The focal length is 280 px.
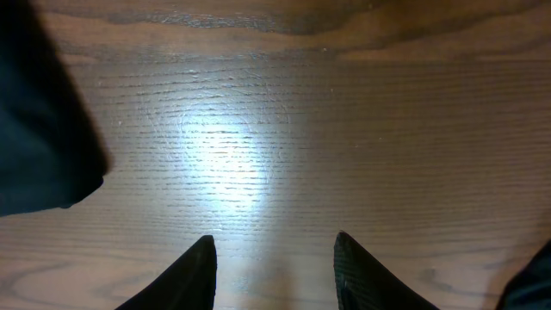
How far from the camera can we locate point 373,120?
17.6 centimetres

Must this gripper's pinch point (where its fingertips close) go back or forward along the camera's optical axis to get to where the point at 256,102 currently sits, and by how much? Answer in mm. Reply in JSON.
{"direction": "forward", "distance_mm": 76}

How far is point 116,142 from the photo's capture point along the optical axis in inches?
7.40

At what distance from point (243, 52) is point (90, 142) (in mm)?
122

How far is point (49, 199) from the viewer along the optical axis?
182 mm

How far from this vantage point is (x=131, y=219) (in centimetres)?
22.4

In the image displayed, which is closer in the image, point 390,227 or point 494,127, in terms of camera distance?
point 494,127

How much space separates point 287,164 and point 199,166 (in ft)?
0.204

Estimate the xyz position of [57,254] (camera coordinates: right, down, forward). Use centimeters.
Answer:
(-19.4, 9.1, 24.9)

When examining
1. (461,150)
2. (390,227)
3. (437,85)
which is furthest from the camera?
(390,227)

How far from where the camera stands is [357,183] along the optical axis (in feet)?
0.659

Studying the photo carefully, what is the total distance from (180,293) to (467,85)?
18.2 centimetres

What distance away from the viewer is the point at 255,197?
20.9cm

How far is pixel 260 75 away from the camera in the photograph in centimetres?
16.2

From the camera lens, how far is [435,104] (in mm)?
169

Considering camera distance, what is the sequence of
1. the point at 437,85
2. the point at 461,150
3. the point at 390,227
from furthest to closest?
the point at 390,227 → the point at 461,150 → the point at 437,85

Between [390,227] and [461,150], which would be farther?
[390,227]

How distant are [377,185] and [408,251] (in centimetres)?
8.0

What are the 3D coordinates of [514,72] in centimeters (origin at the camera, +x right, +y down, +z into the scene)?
(13.8, -4.6, 15.8)

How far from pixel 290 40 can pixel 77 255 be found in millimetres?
260

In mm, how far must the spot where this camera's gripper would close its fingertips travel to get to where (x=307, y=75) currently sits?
107

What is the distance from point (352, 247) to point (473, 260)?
0.749ft

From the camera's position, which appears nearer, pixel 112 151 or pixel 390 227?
pixel 112 151

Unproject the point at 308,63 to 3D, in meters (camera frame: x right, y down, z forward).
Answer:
(0.020, -0.051, 0.158)

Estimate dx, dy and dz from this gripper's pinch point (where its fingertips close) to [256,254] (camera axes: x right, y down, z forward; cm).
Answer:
(-1.4, 5.2, 14.7)

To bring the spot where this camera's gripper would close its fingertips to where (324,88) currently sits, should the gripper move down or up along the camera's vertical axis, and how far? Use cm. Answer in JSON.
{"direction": "up", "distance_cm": 7.4}

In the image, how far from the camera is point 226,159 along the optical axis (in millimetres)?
193
